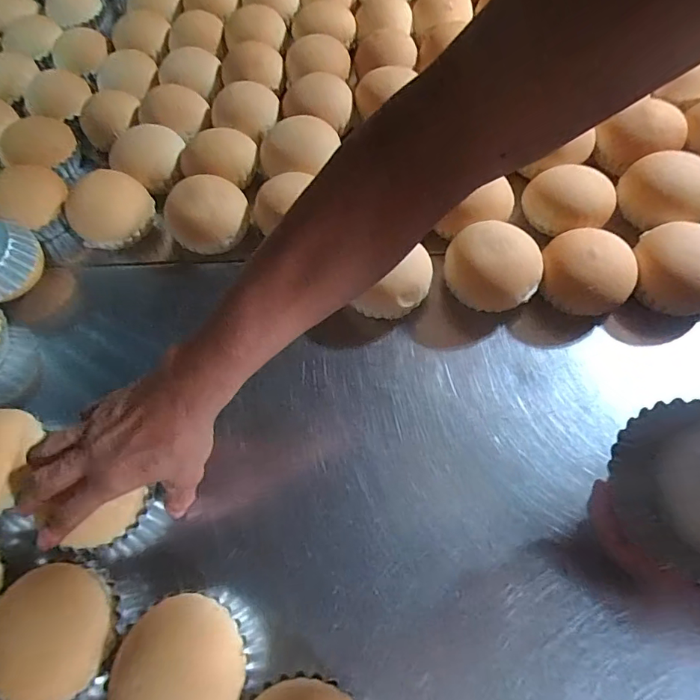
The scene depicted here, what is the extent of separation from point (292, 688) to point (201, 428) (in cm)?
18.3

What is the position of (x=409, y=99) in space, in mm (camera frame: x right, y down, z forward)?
(33, -140, 255)

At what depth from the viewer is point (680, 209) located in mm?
461

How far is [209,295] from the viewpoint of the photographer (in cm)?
51.0

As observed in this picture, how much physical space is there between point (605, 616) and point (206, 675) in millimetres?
291

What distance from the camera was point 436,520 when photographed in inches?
15.69

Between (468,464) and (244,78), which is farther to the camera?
(244,78)

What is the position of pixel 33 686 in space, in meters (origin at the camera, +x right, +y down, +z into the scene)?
(-0.213, 0.226, 0.306)

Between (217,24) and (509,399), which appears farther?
(217,24)

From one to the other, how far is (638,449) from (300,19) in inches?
27.84

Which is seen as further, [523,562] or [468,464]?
[468,464]

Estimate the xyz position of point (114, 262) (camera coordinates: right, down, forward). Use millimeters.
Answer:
(-269, -100, 521)

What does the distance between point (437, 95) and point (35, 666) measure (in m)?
0.446

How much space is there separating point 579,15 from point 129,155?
0.510 metres

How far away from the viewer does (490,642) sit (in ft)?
1.130

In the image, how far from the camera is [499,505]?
39.6 cm

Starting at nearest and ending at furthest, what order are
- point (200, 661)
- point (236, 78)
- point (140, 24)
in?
point (200, 661) → point (236, 78) → point (140, 24)

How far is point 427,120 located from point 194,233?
1.045ft

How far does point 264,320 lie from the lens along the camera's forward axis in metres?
0.293

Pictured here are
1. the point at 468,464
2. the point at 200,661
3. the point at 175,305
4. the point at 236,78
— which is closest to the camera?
the point at 200,661

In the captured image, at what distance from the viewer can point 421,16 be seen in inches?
25.38

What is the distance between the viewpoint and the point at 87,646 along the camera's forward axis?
32.3 cm

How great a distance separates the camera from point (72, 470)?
325mm
